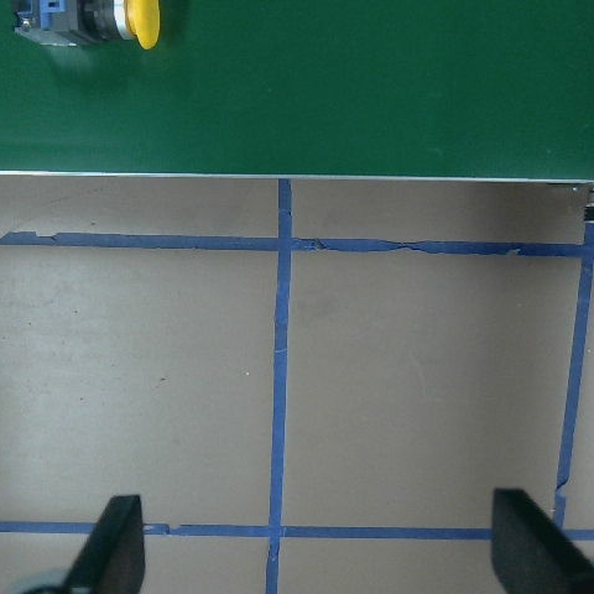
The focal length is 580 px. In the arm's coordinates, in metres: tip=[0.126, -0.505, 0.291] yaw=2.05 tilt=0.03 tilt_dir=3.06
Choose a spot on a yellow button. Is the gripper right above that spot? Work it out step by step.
Yellow button: pixel (99, 21)
Going straight down, the gripper lands at: (282, 337)
Gap right in the picture ≈ -0.105 m
Gap up in the picture ≈ 0.201 m
Picture right, in the arm's axes = (cos(yaw), sin(yaw)) = (cos(2.05), sin(2.05)) = (-0.461, 0.887)
Picture up, in the arm's axes = (-sin(yaw), cos(yaw)) = (-0.887, -0.461)
Move = gap right × picture right + gap up × picture up = -0.105 × (-0.461, 0.887) + 0.201 × (-0.887, -0.461) = (-0.130, -0.186) m
Target = tip + move = (0.126, -0.505) + (-0.130, -0.186) = (-0.004, -0.691) m
Length of the move = √((-0.130)² + (-0.186)²) = 0.227 m
Lined up (within 0.02 m)? 0.227 ≥ 0.02, so no
